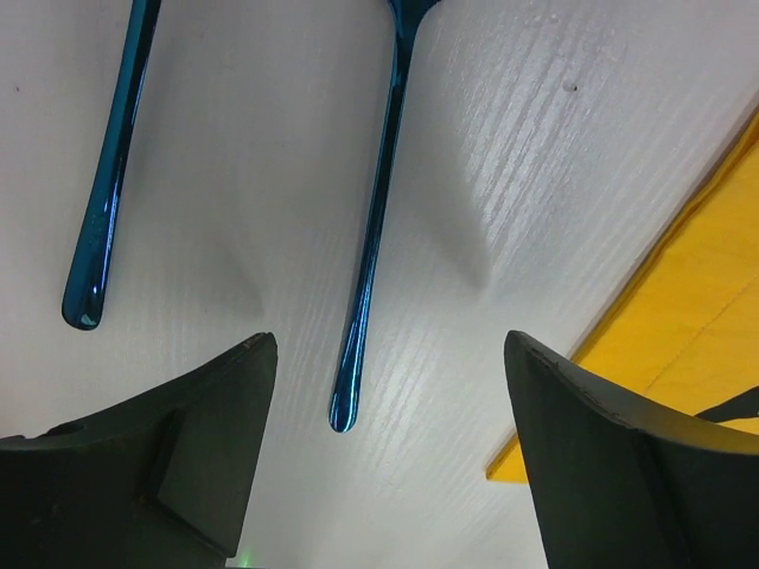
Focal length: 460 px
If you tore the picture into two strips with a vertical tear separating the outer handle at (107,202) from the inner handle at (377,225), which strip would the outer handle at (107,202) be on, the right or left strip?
Left
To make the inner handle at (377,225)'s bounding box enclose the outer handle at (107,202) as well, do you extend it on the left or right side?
Left
